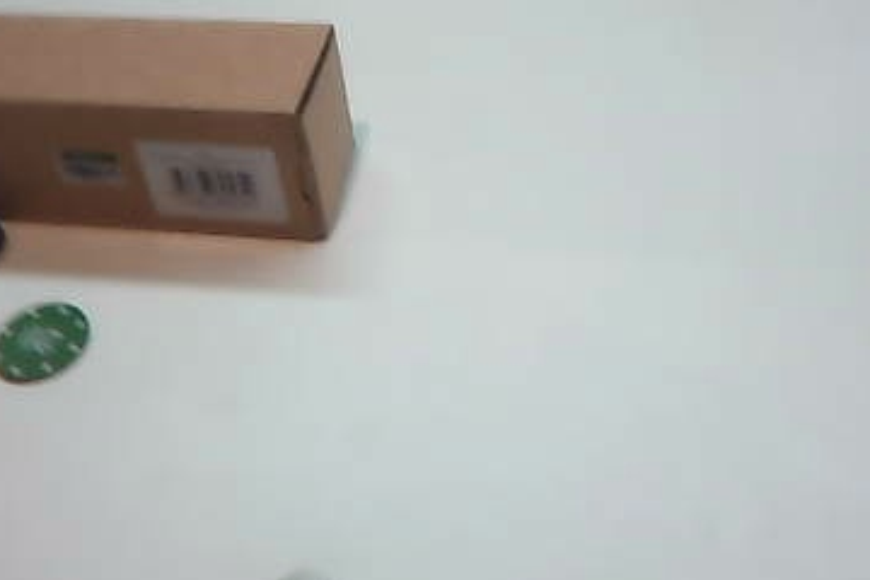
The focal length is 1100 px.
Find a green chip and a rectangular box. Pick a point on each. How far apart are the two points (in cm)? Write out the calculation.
Green chip: at (44, 339), depth ≈ 43.6 cm
Rectangular box: at (18, 117), depth ≈ 45.1 cm
Gap across the image ≈ 9.0 cm
Depth gap = 45.1 - 43.6 = 1.5 cm
Total distance = √(gap across the image² + depth gap²) = √(9.0² + 1.5²) = 9.1 cm
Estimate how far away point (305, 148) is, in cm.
43.5
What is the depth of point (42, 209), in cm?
48.4
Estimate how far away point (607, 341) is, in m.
0.409
